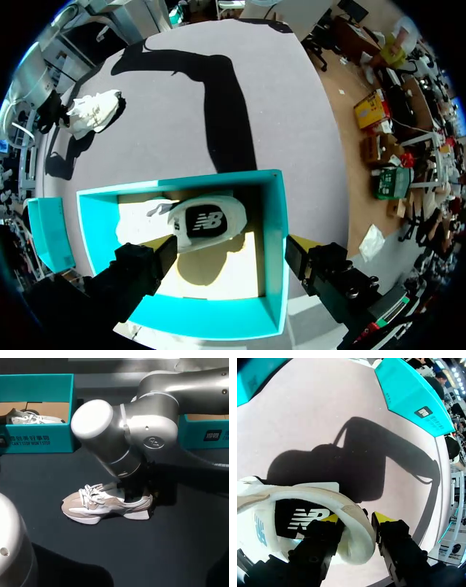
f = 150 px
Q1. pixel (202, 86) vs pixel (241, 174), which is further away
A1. pixel (202, 86)

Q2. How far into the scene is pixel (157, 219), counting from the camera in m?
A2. 0.229 meters

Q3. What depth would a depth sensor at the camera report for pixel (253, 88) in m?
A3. 0.337 meters

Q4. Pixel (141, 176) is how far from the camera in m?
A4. 0.328 meters

